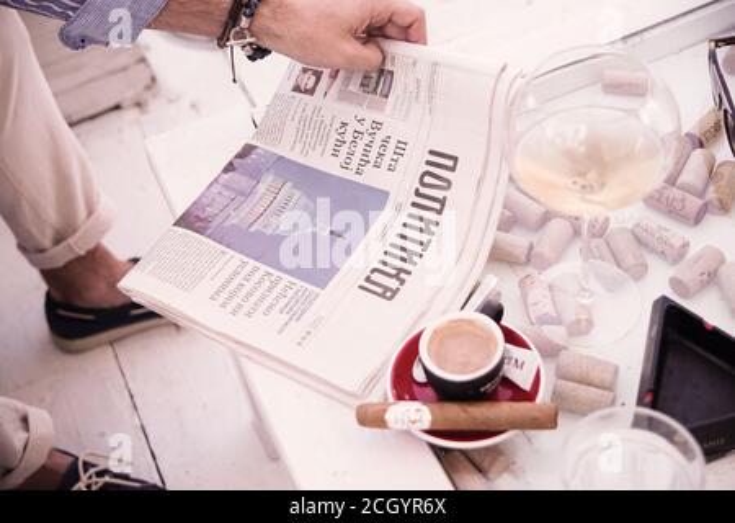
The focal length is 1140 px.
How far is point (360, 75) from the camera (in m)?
0.99
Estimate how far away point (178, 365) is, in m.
1.43
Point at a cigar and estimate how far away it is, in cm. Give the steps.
Location: (458, 415)
Opposite edges: (356, 415), (556, 415)
Size in pixels = 556 − 356 = 200 px
Real size ≈ 13.8 cm
Distance = focal length × real size ÷ size in pixels = 1140 × 13.8 ÷ 200 = 78.7 cm
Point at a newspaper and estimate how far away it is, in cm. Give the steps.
Location: (340, 218)
Opposite edges: (209, 335), (507, 74)
Size in pixels = √((507 − 209)² + (335 − 74)²) = 396 px
Real size ≈ 32.5 cm
Distance = focal length × real size ÷ size in pixels = 1140 × 32.5 ÷ 396 = 93.6 cm
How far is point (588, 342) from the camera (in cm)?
87.9
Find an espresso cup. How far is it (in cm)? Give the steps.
Location: (463, 355)
Opposite edges: (461, 312), (464, 399)
Size in pixels = √((464 − 461)² + (399 − 312)²) = 87 px
Real size ≈ 6.2 cm
Distance = focal length × real size ÷ size in pixels = 1140 × 6.2 ÷ 87 = 81.2 cm
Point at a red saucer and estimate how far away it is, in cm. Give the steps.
Location: (428, 394)
Opposite edges: (387, 388), (539, 397)
Size in pixels = √((539 − 387)² + (397 − 388)²) = 152 px
Real size ≈ 11.1 cm
Distance = focal length × real size ÷ size in pixels = 1140 × 11.1 ÷ 152 = 83.2 cm
